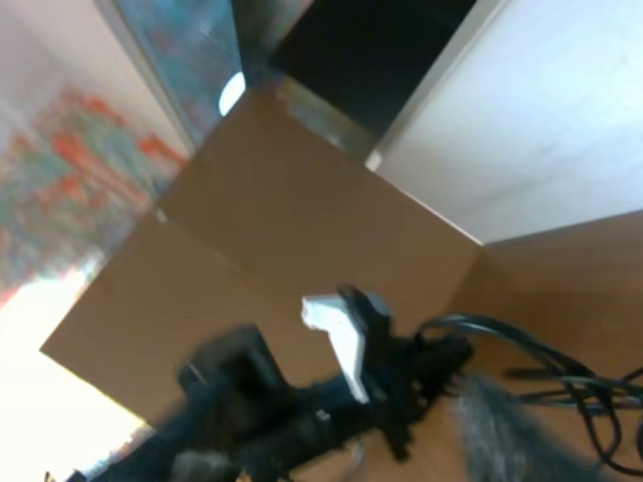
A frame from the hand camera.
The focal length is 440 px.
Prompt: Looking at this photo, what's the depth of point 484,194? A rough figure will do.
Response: Around 91 centimetres.

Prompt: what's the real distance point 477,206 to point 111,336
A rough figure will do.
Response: Around 92 centimetres.

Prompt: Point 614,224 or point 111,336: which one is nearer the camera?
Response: Point 614,224.

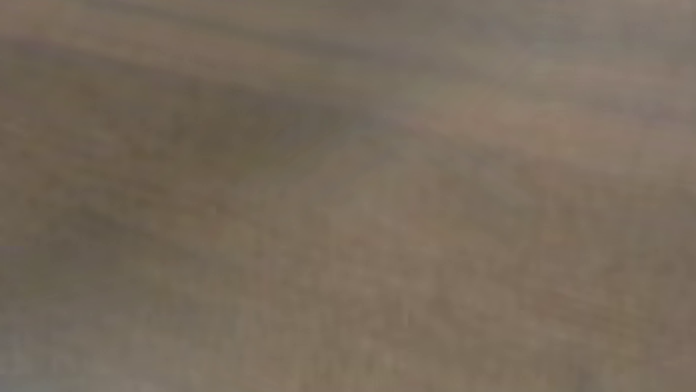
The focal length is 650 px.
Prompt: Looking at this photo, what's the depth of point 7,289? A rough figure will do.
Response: Around 42 centimetres.

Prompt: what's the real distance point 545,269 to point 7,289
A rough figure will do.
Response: Around 32 centimetres.

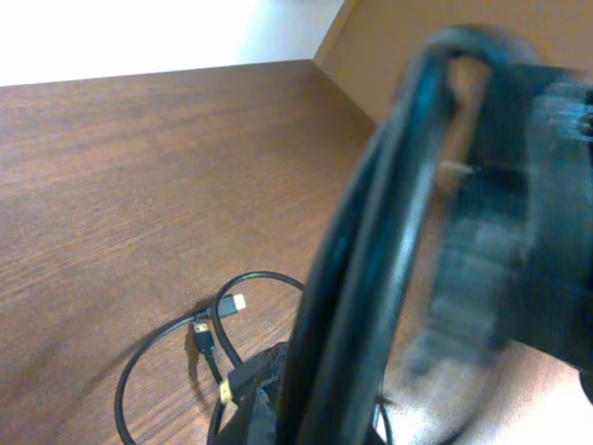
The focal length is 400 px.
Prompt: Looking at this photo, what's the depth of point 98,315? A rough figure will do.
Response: Around 35 centimetres.

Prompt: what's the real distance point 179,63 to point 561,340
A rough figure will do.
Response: Around 63 centimetres.

